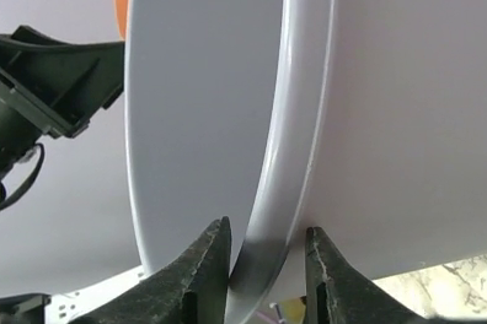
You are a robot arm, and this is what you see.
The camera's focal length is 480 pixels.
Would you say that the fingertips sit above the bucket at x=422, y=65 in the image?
No.
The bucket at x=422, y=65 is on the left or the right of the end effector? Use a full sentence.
From the hand's current position, the bucket is to the right.
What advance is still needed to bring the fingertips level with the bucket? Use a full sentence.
Depth-wise, along the approach, the bucket lies in front of the fingers by 3.3 centimeters.
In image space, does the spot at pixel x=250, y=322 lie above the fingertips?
No.
